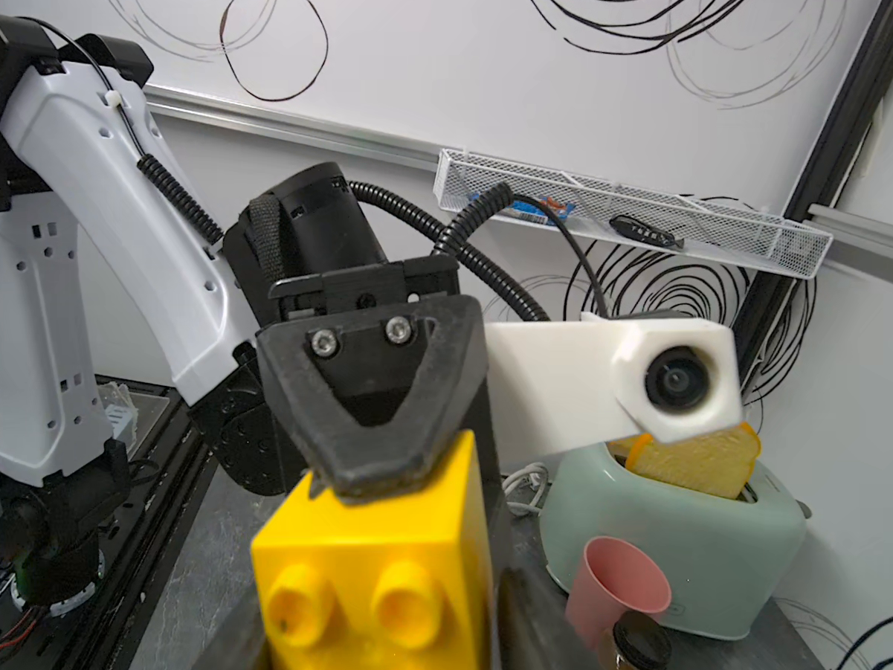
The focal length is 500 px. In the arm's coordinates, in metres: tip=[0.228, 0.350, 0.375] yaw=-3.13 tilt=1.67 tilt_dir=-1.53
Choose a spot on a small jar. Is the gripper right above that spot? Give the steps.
Small jar: at (639, 655)
Going straight down, the gripper lands at: (396, 594)
Offset right in the image ≈ 0.251 m
Offset up in the image ≈ 0.212 m (measured in the arm's xy plane; from this camera angle, the point appears below the landing spot)
Image right, in the arm's axes = (cos(yaw), sin(yaw)) = (cos(-3.13), sin(-3.13)) = (-1.000, -0.012)
Image up, in the arm's axes = (-sin(yaw), cos(yaw)) = (0.012, -1.000)
Move = offset right · image right + offset up · image up = 0.251 · (-1.000, -0.012) + 0.212 · (0.012, -1.000) = (-0.248, -0.215) m
Goal = tip + move = (0.228, 0.350) + (-0.248, -0.215) = (-0.020, 0.135) m
Length of the move = √((-0.248)² + (-0.215)²) = 0.328 m
Lined up (within 0.02 m)? 0.328 ≥ 0.02, so no
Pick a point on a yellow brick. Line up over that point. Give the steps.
Yellow brick: at (383, 607)
Going straight down, the gripper lands at: (396, 594)
Offset right in the image ≈ -0.006 m
Offset up in the image ≈ -0.022 m
Image right, in the arm's axes = (cos(yaw), sin(yaw)) = (cos(-3.13), sin(-3.13)) = (-1.000, -0.012)
Image up, in the arm's axes = (-sin(yaw), cos(yaw)) = (0.012, -1.000)
Move = offset right · image right + offset up · image up = -0.006 · (-1.000, -0.012) + (-0.022) · (0.012, -1.000) = (0.006, 0.022) m
Goal = tip + move = (0.228, 0.350) + (0.006, 0.022) = (0.234, 0.372) m
Length of the move = √(0.006² + 0.022²) = 0.023 m
Lined up before moving (within 0.02 m)? 0.023 ≥ 0.02, so no
